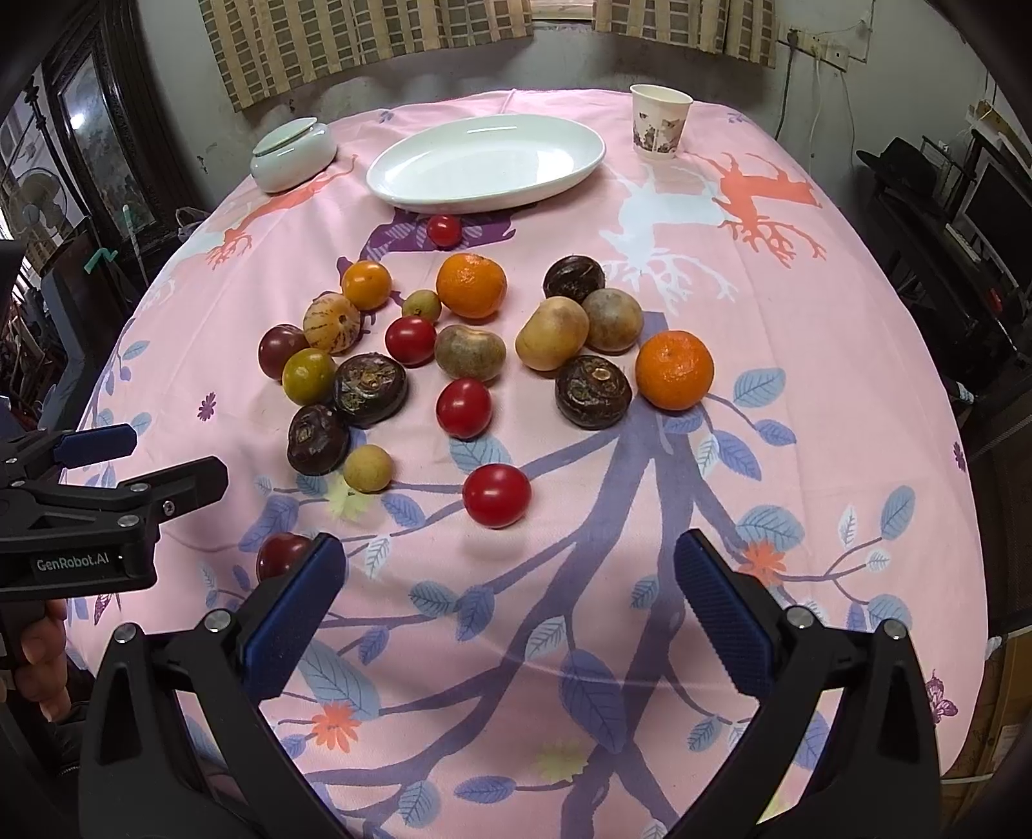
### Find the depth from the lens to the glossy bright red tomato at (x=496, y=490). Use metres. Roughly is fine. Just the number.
0.18

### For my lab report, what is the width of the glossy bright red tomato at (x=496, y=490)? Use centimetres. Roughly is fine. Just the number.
3

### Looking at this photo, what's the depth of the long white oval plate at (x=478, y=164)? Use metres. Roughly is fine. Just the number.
0.38

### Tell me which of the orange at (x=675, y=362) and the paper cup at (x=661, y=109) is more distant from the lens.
paper cup

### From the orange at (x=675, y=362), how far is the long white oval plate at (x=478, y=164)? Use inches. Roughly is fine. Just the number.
13

